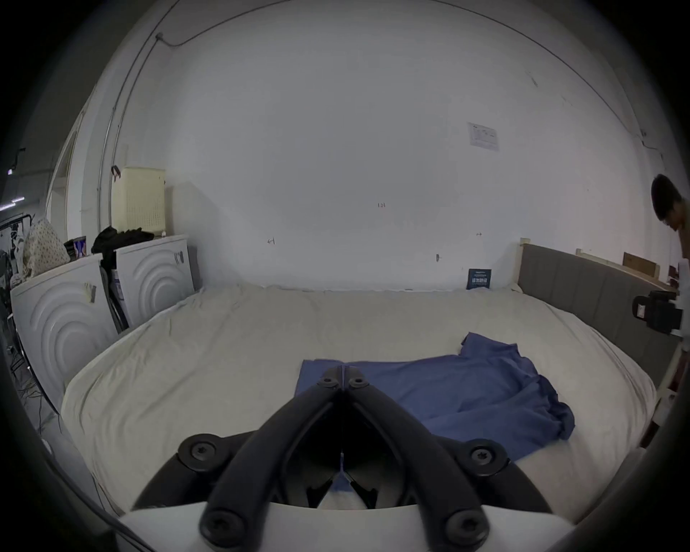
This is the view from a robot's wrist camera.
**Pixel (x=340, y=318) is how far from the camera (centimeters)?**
It's 75.2 cm away.

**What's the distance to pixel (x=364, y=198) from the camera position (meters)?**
1.057 m or so.

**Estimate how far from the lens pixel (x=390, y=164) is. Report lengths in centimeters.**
Looks like 99.3 cm.

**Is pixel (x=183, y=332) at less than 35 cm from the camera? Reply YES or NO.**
NO

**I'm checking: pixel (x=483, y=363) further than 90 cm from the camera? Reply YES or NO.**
NO

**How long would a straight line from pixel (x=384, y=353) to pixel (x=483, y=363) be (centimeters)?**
Somewhere around 28.6 cm.

